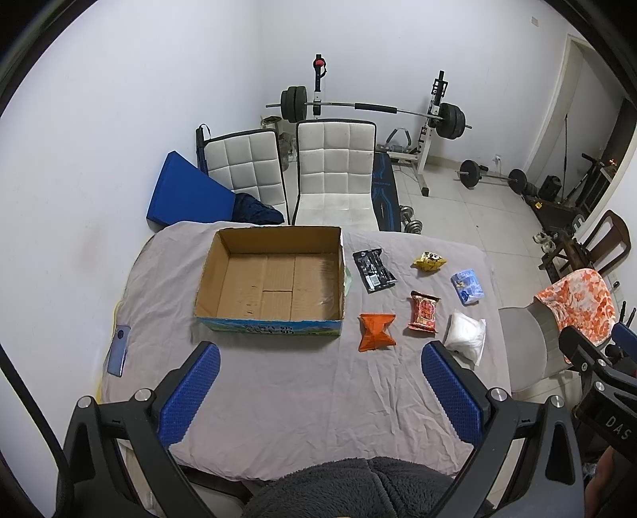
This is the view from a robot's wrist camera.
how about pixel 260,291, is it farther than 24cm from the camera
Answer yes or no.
yes

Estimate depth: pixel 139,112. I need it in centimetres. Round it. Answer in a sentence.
The camera depth at pixel 139,112 is 54cm.

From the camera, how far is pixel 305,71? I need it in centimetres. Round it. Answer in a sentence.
Relative to the camera, pixel 305,71 sits at a depth of 154cm.

